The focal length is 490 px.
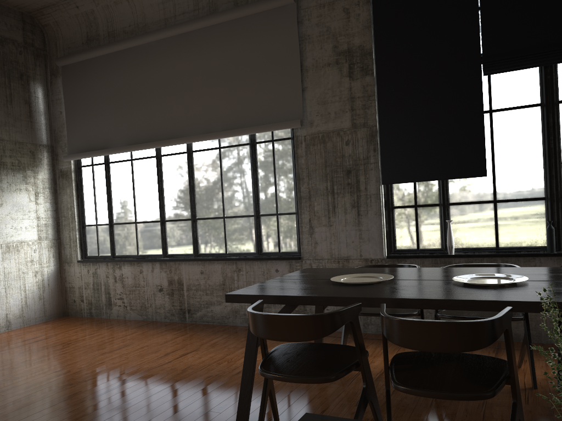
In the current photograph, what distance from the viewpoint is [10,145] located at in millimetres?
7890

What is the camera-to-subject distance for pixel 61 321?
27.1 ft

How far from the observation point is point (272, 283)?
4267mm

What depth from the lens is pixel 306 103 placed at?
255 inches

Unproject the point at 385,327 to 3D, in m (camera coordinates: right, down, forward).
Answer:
(0.60, 0.58, 2.79)

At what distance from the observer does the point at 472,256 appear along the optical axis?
560 cm

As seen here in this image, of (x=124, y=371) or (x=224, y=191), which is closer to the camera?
(x=124, y=371)

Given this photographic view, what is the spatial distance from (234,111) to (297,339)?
4650 millimetres

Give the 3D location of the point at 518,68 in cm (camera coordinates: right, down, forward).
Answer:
(261, -173, 535)

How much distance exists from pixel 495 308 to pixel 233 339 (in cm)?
401

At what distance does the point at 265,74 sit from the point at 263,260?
256 cm

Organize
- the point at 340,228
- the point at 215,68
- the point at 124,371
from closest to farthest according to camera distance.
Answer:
1. the point at 124,371
2. the point at 340,228
3. the point at 215,68

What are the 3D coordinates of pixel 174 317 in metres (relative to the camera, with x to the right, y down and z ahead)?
(-1.68, 1.43, 7.63)

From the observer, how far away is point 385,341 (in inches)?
121

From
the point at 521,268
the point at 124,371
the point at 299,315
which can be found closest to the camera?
the point at 299,315

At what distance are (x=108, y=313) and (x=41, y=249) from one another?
1596 millimetres

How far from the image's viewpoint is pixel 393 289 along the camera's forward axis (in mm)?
3556

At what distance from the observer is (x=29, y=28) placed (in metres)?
8.29

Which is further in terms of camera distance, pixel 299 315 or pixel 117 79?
pixel 117 79

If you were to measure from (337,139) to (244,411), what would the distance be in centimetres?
373

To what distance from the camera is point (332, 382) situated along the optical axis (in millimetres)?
4534

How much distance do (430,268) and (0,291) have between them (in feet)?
21.6

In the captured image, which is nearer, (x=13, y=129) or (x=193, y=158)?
(x=193, y=158)
